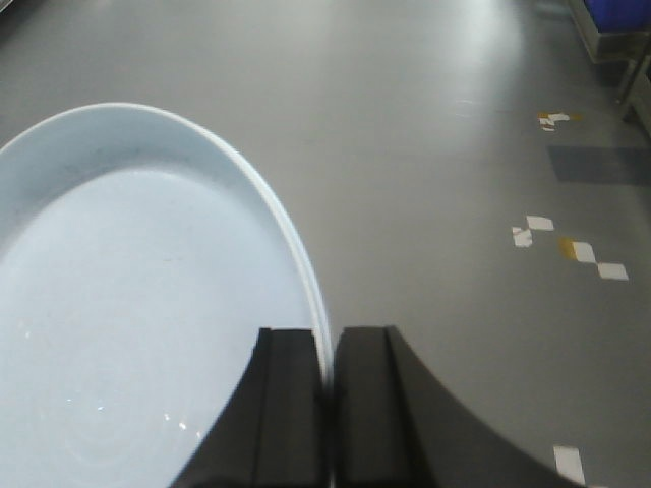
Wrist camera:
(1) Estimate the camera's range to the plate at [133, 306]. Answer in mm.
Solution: ~175 millimeters.
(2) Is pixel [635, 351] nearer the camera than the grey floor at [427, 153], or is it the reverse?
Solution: Pixel [635, 351].
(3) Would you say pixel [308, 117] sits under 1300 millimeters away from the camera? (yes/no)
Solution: No.
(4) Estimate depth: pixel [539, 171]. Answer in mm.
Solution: ~1607 millimeters.
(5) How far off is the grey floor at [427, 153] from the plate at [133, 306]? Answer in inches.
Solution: ~60.3 inches.
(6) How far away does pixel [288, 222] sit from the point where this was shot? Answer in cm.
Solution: ~14.8 centimeters.
